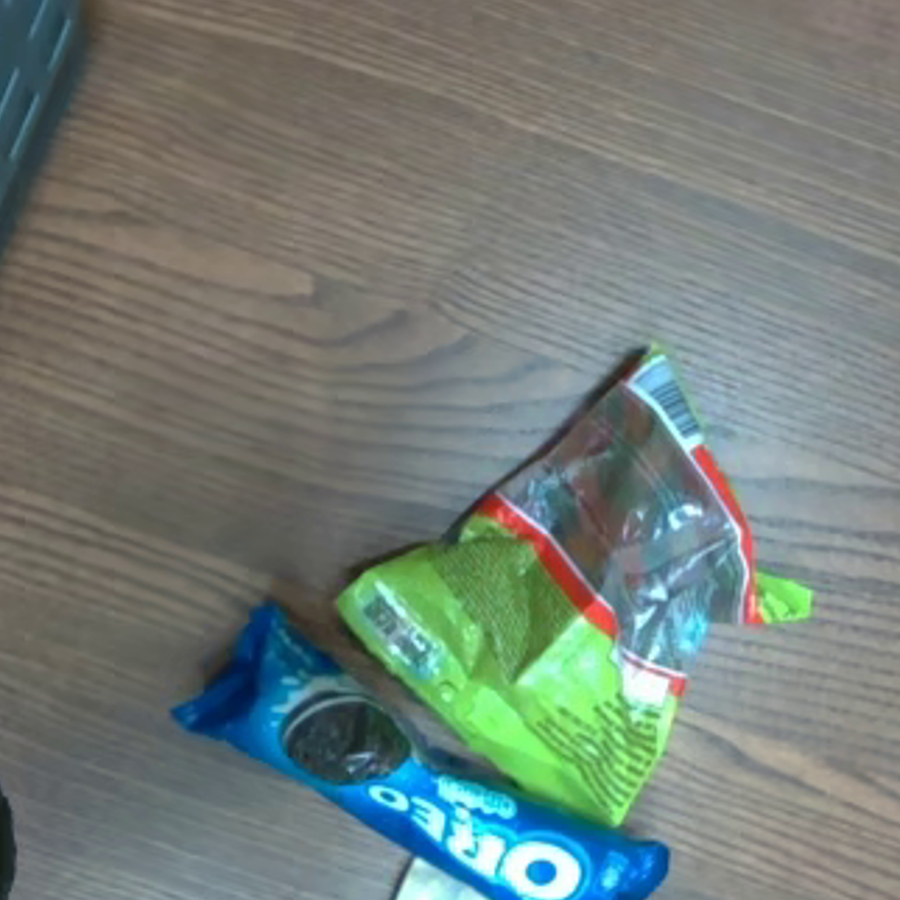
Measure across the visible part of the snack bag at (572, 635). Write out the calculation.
Real size ≈ 13.9 cm
Opposite edges: (454, 728), (736, 507)
Size in pixels = √((736 − 454)² + (728 − 507)²) = 358 px
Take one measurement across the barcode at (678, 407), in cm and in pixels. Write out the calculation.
Real size ≈ 3.4 cm
Opposite edges: (642, 366), (700, 431)
Size in pixels = √((700 − 642)² + (431 − 366)²) = 87 px
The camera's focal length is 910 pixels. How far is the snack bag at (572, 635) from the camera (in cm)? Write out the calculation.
Depth = focal length × real size ÷ size in pixels = 910 × 13.9 ÷ 358 = 35.3 cm
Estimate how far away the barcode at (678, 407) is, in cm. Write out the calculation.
Depth = focal length × real size ÷ size in pixels = 910 × 3.4 ÷ 87 = 35.6 cm
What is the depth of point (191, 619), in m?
0.37
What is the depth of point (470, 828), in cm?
34.2
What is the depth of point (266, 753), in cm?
34.5
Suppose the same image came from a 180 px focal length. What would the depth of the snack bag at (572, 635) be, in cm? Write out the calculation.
Depth = focal length × real size ÷ size in pixels = 180 × 13.9 ÷ 358 = 7.0 cm
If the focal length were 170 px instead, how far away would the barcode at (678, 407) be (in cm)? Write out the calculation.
Depth = focal length × real size ÷ size in pixels = 170 × 3.4 ÷ 87 = 6.6 cm
